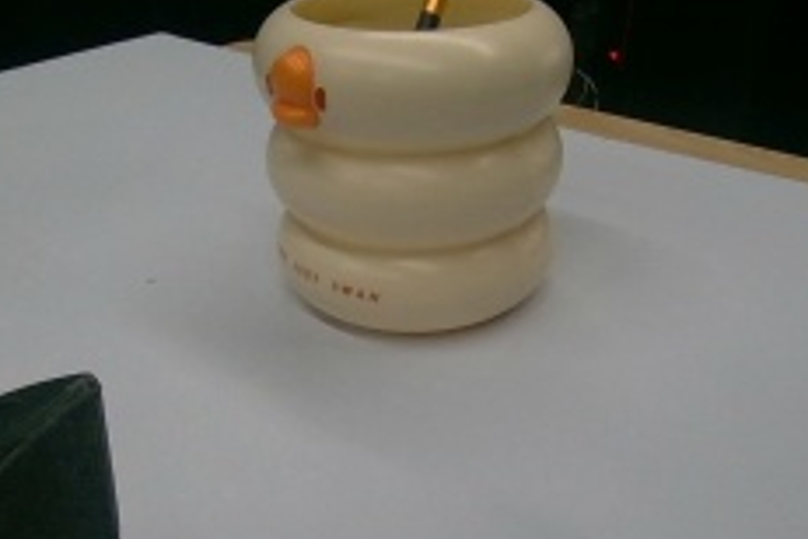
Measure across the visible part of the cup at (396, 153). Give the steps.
Physical span ≈ 9.5 cm
Opposite edges: (271, 171), (558, 131)
Span in pixels = √((558 - 271)² + (171 - 131)²) = 290 px
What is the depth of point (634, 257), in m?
0.315
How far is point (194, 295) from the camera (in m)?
0.290
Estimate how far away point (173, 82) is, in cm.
51.6
